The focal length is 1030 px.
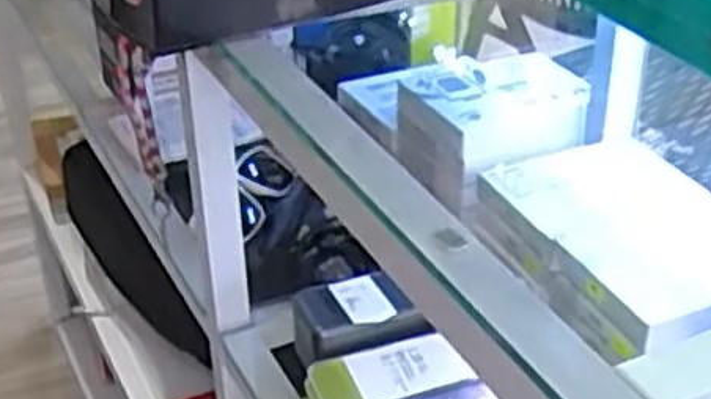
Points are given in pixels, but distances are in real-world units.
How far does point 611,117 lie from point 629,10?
29.1cm

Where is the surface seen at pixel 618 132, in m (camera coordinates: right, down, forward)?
(0.221, -0.056, 0.848)

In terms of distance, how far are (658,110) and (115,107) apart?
70.8cm

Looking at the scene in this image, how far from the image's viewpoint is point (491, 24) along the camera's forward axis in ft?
4.498

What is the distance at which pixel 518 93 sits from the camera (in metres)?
0.866

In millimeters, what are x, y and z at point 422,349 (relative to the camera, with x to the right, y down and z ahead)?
(45, 101, 690)

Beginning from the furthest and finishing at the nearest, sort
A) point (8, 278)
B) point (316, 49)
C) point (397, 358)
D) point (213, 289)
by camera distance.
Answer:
point (8, 278)
point (316, 49)
point (213, 289)
point (397, 358)

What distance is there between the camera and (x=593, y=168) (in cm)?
80.8

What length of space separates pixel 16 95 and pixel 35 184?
2.882 ft

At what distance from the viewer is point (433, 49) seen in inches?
43.45

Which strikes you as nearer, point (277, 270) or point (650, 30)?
point (650, 30)

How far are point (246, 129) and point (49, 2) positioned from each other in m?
0.484

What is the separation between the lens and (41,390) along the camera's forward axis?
1.495 meters

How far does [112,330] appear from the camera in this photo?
1.217 meters

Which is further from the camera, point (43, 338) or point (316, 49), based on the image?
point (43, 338)

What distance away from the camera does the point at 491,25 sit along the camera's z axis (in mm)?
1371

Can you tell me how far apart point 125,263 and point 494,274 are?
2.817ft

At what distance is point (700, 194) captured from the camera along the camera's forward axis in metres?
0.790

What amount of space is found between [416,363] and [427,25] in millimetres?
493

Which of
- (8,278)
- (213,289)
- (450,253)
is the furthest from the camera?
(8,278)

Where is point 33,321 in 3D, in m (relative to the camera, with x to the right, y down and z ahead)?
(-0.492, 0.189, 1.640)

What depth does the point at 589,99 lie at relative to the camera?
857mm

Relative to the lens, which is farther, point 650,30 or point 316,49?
point 316,49
